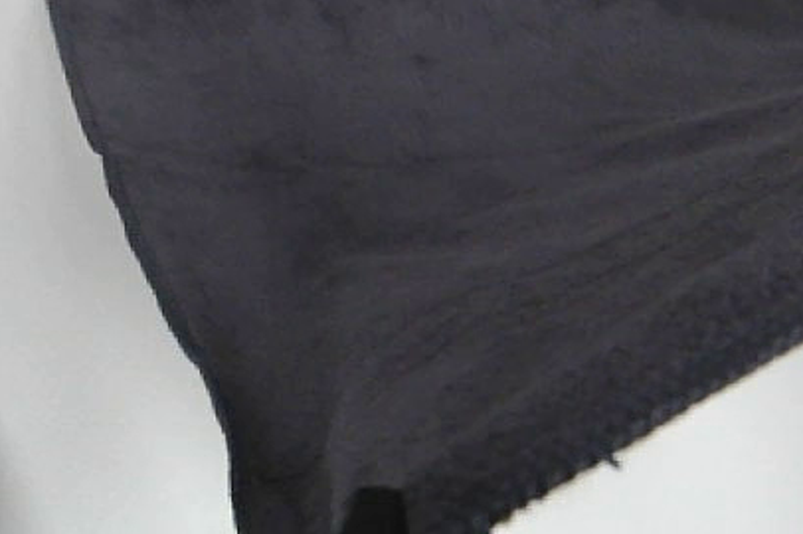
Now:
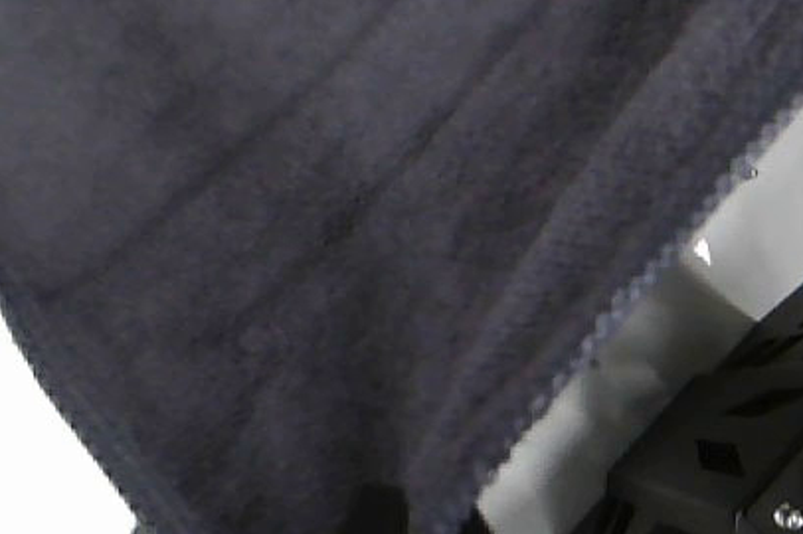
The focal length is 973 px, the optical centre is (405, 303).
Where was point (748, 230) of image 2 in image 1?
out of view
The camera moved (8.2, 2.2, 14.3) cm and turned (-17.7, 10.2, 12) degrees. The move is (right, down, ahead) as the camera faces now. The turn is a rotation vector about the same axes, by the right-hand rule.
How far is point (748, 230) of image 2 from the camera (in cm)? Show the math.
Same point in image 1: out of view, so can't triangulate
Estimated depth ≈ 56.4 cm
